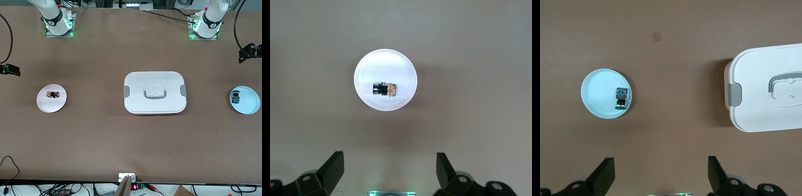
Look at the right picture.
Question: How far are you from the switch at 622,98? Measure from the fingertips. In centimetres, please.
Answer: 43.8 cm.

